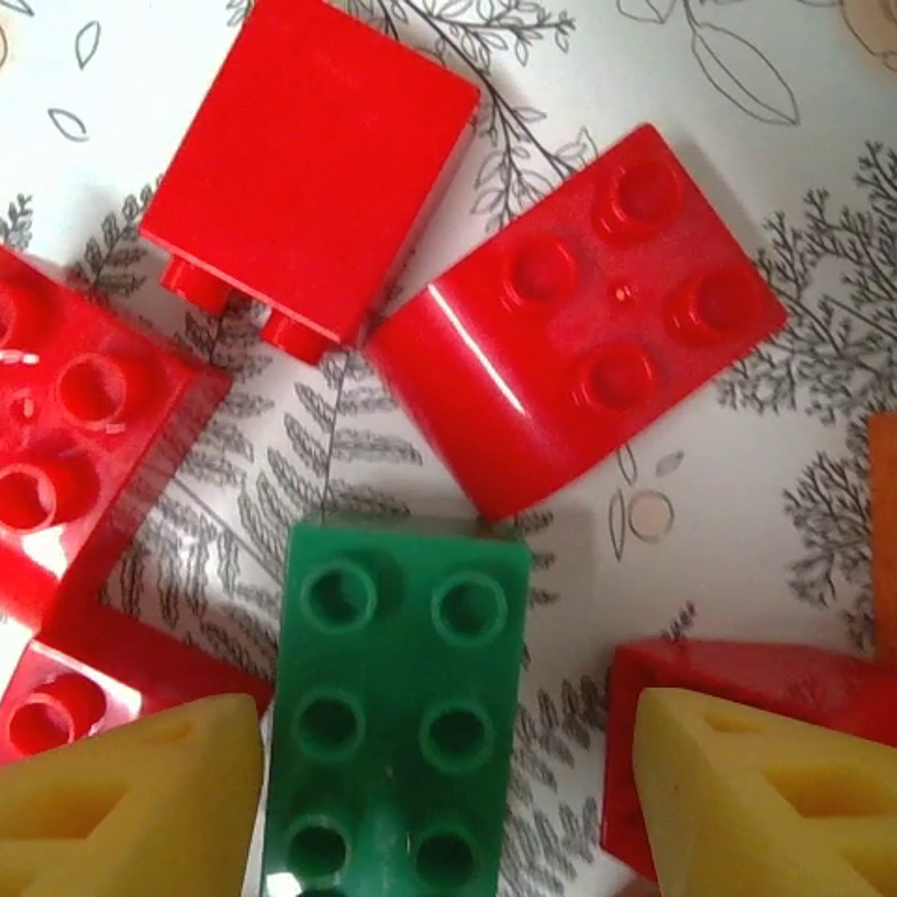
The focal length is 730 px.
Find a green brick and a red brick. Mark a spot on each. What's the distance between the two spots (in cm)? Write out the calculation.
Green brick: at (395, 673), depth ~ 9.4 cm
Red brick: at (71, 711), depth ~ 9.6 cm
Offset in the image plane ~ 4.3 cm
Depth offset = 9.6 - 9.4 = 0.2 cm
Total distance = sqrt(offset in the image plane**2 + depth offset**2) = sqrt(4.3**2 + 0.2**2) = 4.3 cm
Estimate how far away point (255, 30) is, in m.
0.09
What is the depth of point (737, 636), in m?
0.11
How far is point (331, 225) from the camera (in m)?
0.10
